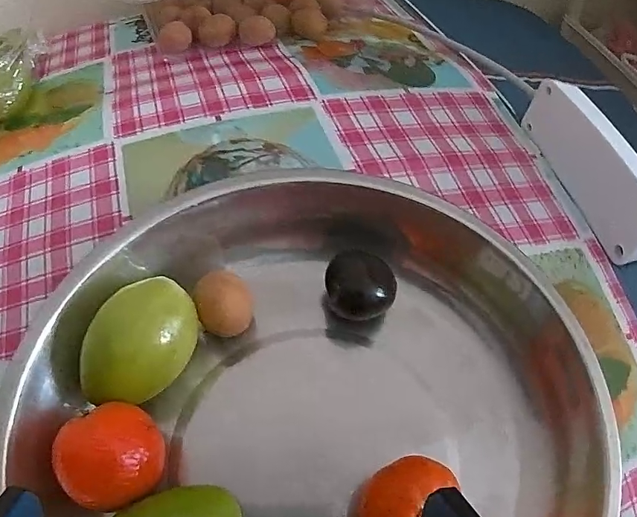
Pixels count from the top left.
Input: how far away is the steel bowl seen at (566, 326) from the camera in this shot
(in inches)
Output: 7 inches
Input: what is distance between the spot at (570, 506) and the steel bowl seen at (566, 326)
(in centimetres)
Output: 7 centimetres
